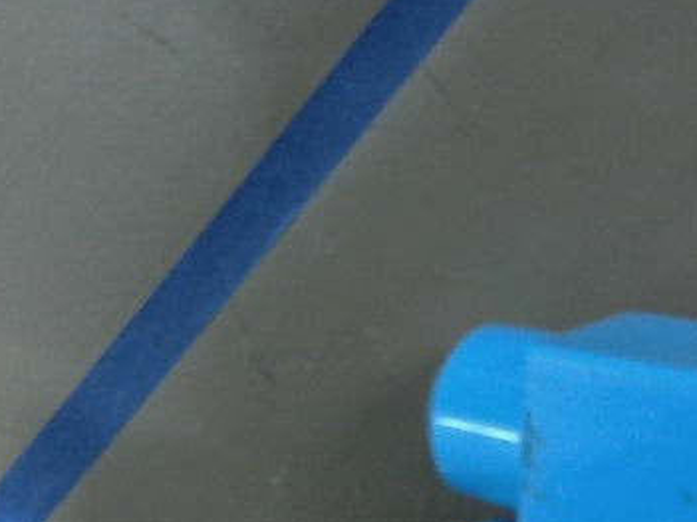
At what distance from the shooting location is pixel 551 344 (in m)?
0.112

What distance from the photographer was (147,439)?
0.156m

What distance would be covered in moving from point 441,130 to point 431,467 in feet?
0.182

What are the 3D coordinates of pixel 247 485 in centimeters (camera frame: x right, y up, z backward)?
(-1.7, -3.7, -15.6)

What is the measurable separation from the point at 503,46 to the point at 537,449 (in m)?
0.065

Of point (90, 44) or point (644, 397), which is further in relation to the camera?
point (90, 44)

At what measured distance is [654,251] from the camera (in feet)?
0.476

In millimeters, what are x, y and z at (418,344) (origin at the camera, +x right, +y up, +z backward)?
(11, -14, -150)

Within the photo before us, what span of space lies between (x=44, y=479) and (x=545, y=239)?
91mm

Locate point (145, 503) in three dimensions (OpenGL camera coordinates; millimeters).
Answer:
(-33, -40, -158)

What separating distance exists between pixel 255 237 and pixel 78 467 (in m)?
0.049

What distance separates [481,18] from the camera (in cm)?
14.2

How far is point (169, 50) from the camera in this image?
0.147 m

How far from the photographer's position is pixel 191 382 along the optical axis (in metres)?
0.154

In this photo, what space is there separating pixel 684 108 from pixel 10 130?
0.347ft

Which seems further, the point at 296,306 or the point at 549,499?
the point at 296,306

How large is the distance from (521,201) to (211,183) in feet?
0.162

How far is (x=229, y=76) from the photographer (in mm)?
147

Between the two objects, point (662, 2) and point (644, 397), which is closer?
point (644, 397)

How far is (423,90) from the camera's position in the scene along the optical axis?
0.145 metres

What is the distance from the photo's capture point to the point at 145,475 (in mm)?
157
